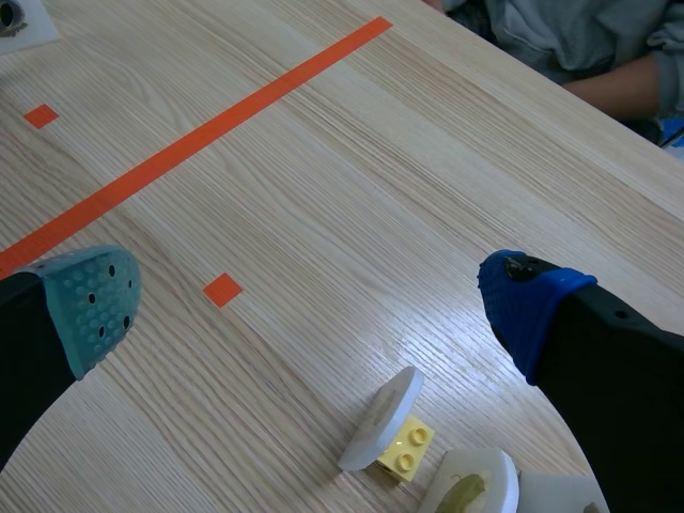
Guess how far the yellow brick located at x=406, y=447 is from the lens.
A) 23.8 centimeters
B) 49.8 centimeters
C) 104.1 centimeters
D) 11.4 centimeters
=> A)
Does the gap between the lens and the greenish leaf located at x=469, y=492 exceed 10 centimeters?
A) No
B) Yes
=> B)
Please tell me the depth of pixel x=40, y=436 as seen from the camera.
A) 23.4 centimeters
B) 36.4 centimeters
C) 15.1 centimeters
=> A)
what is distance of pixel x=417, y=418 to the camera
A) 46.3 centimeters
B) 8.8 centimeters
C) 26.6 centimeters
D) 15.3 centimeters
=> C)
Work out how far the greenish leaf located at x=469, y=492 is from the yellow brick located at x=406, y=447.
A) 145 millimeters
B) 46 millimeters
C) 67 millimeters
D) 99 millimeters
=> B)
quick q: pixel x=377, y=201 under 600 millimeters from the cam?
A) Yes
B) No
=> A)
